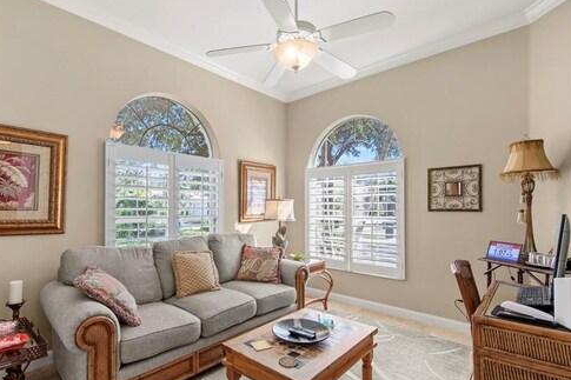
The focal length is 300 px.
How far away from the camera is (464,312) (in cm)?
328

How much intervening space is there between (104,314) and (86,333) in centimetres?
13

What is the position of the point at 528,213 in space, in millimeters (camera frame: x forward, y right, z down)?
(2686, 1963, 209)

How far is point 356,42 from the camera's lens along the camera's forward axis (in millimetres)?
3514

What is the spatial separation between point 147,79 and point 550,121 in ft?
12.3

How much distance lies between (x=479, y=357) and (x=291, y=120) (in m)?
4.06

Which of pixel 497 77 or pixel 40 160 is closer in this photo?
pixel 40 160

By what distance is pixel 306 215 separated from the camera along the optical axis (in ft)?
15.3

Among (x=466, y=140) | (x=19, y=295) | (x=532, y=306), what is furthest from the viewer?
(x=466, y=140)

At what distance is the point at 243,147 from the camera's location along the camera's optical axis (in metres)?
4.25

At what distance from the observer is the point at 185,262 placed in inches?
107

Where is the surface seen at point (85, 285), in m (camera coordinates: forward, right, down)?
(1.85, -1.34, 0.64)

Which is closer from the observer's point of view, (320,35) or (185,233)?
(320,35)

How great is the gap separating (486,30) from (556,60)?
2.62 feet

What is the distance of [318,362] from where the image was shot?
163 cm

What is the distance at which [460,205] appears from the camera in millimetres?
3408

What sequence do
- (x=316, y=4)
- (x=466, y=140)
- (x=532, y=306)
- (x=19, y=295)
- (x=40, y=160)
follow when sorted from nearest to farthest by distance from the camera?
(x=532, y=306) → (x=19, y=295) → (x=40, y=160) → (x=316, y=4) → (x=466, y=140)

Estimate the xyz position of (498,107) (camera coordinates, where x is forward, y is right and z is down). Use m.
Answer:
(3.28, 2.07, -0.79)

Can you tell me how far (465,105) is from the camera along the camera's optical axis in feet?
11.4

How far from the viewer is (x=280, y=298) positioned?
2.88 metres

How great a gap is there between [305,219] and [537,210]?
8.56ft

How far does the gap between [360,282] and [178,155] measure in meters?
2.82

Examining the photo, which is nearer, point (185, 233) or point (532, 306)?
point (532, 306)
